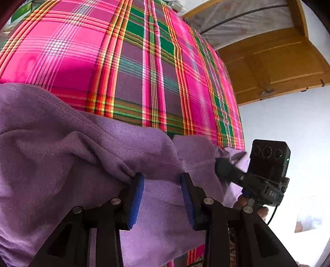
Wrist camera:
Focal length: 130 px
The estimated depth of the spot at pixel (x=140, y=120) from the camera is 15.2 centimetres.
Going straight from the spot at pixel (x=187, y=88) to the purple fleece garment at (x=58, y=157) covers 23.6 centimetres.
The photo places the spot at pixel (x=168, y=210) at a depth of 13.4 centimetres.
As far as I can tell, the purple fleece garment at (x=58, y=157) is 7.1 centimetres from the camera.
The spot at pixel (x=265, y=77) is at a depth of 97.8 centimetres.
